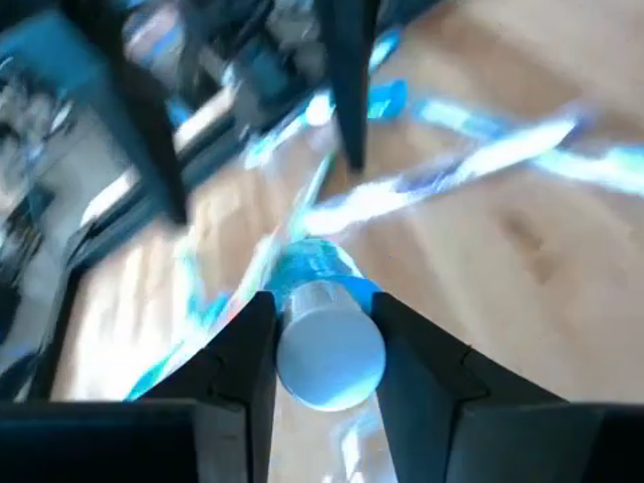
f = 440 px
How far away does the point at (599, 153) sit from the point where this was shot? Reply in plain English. Approximately 243 mm.
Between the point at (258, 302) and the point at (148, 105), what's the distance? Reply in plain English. The distance is about 93 mm.
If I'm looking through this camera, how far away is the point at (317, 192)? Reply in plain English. I'd estimate 371 mm.
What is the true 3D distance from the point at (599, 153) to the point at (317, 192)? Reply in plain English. About 198 mm, straight-line.
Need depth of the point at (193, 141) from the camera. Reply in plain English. Around 544 mm.
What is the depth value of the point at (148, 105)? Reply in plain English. Close to 149 mm.
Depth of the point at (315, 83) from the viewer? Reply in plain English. It's roughly 445 mm from the lens.
